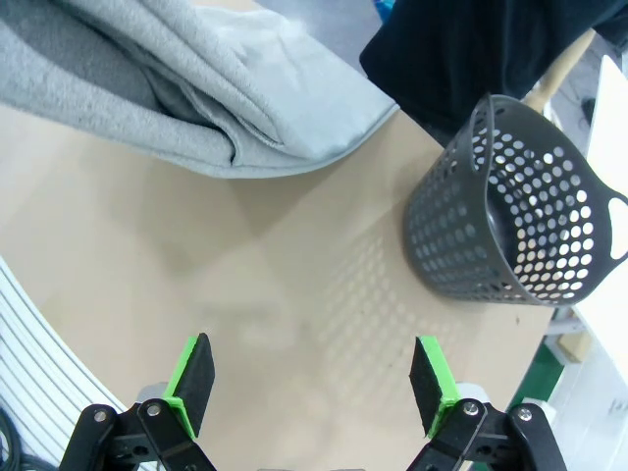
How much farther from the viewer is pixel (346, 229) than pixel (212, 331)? 0.067 m
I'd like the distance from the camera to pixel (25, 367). 0.441 m
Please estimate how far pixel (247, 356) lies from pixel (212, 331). 0.053 m
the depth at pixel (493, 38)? 0.416 m
